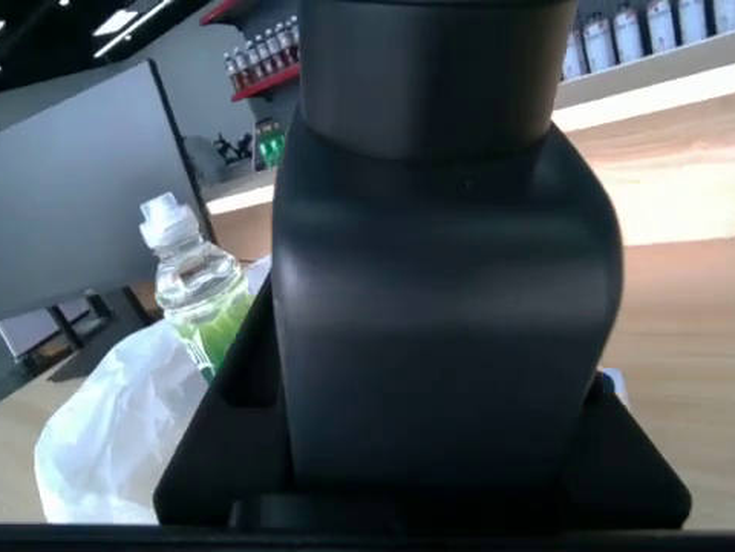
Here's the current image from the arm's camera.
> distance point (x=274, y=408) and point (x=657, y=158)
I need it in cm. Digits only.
50.9
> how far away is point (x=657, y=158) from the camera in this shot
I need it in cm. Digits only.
47.6
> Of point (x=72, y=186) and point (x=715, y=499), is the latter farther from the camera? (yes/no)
no
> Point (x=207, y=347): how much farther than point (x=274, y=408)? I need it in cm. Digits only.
29.9
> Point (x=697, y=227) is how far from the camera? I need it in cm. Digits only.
48.6
